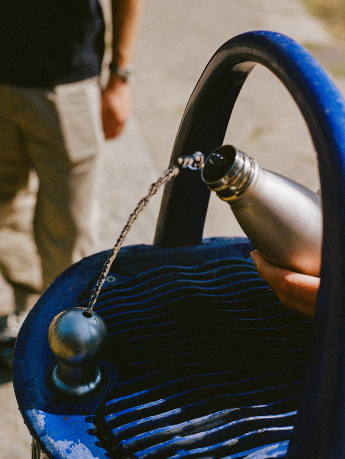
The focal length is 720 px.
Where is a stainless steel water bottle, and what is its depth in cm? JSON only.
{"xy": [269, 209], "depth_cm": 65.3}
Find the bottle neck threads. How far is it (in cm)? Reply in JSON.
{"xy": [228, 172], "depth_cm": 63.0}
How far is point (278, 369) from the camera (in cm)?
71.8
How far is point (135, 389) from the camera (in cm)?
69.7
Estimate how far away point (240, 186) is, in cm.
63.7
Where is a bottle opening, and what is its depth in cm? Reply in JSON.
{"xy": [219, 163], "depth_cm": 66.5}
